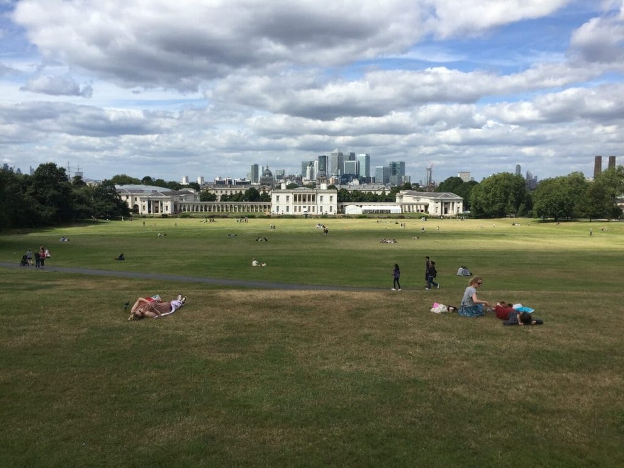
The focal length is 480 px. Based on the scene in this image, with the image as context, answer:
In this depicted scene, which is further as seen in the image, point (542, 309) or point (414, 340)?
point (542, 309)

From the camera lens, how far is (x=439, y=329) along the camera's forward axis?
13562 millimetres

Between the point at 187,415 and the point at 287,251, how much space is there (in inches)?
1467

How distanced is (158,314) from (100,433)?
23.7 ft

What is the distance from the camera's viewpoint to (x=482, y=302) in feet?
49.6

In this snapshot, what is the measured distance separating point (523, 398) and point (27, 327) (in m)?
12.9

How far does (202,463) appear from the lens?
713 centimetres

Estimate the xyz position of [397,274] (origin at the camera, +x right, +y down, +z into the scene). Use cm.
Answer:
(438, 209, 2447)

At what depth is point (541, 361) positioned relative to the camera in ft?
35.9

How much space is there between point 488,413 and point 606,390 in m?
2.74

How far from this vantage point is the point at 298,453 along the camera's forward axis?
24.3 feet

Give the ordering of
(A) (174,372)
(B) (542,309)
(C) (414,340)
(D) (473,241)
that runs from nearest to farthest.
(A) (174,372), (C) (414,340), (B) (542,309), (D) (473,241)

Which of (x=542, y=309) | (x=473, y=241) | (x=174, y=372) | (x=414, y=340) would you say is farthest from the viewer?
(x=473, y=241)

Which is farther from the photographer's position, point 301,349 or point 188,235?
point 188,235

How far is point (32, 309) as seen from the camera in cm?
1555

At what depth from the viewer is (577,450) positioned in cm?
741

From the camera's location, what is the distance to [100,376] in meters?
10.2

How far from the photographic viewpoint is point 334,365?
10875 millimetres

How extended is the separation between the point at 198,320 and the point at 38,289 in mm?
10767

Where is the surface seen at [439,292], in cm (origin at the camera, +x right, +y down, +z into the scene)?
(558, 254, 2078)

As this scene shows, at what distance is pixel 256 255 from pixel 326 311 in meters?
27.8

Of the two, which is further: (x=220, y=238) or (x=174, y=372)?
(x=220, y=238)

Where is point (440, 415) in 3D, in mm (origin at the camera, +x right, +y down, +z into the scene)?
(2302, 3264, 8531)
